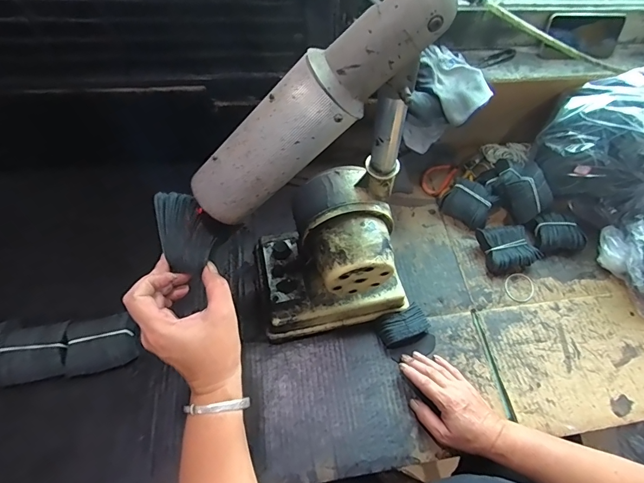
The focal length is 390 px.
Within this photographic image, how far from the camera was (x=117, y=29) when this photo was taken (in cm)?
54.9

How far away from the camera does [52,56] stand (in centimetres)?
56.2

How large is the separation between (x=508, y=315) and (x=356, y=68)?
0.50 metres

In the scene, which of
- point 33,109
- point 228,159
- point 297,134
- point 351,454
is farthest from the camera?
point 33,109

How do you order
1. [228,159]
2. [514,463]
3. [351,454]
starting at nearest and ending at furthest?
[228,159], [514,463], [351,454]

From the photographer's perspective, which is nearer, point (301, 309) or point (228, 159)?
point (228, 159)

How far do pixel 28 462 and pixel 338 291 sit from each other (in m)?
0.44

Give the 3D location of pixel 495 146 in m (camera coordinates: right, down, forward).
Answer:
(0.365, -0.200, 0.790)

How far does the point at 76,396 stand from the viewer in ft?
1.77

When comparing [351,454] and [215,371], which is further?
[351,454]

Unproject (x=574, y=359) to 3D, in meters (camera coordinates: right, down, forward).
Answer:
(0.397, 0.185, 0.580)

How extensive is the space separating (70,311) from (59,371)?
104 millimetres

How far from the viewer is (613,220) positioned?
673mm

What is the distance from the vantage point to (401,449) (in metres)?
0.52

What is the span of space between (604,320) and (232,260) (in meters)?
0.63

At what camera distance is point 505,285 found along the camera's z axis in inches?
25.43

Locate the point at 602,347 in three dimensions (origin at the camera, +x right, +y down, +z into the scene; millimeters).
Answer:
(449, 170, 589)

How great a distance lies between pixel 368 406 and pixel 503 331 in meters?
0.25

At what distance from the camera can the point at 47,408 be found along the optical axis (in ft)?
1.75

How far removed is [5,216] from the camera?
64.4cm

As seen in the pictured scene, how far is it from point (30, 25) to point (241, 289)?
0.45m

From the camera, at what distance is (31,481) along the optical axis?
50.0cm

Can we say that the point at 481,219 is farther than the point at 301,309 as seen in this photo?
Yes
